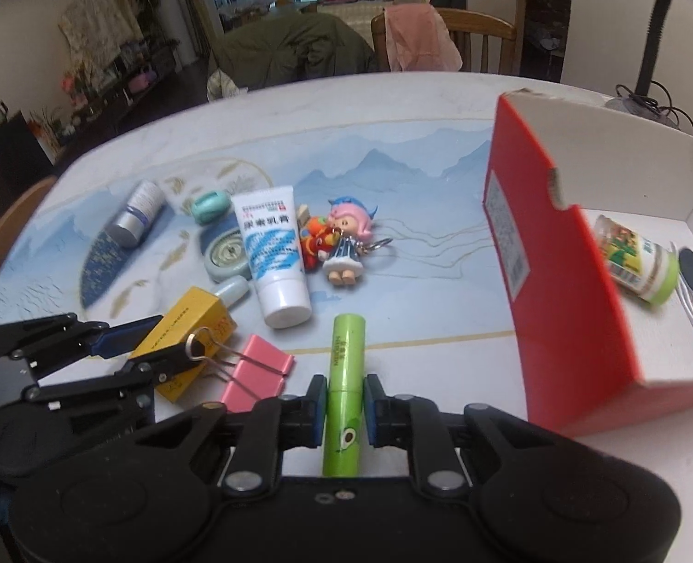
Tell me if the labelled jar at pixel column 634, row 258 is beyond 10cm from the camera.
Yes.

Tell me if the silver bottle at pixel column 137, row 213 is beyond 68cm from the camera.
No.

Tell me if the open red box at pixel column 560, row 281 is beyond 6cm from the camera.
Yes.

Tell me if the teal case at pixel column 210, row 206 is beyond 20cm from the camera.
Yes.

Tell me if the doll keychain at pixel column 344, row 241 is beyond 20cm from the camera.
Yes.

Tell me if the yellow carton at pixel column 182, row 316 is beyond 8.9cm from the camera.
Yes.

